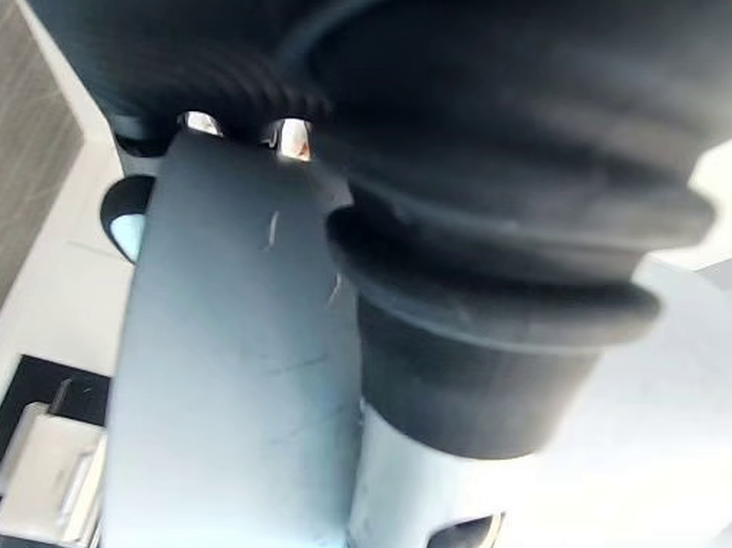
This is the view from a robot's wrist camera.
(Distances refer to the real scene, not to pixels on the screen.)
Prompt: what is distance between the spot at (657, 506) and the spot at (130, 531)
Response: ~11.0 centimeters

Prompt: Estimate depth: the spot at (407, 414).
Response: ~6.7 centimeters

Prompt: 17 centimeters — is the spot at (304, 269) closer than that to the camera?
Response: yep

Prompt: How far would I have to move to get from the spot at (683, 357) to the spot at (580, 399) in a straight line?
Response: ~3.1 centimeters

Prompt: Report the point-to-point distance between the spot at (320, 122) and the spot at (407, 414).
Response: ~4.5 centimeters

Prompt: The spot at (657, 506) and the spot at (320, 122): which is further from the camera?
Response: the spot at (657, 506)

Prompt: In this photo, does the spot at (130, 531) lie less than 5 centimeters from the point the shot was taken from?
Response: nope

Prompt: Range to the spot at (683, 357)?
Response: ~10.2 centimeters

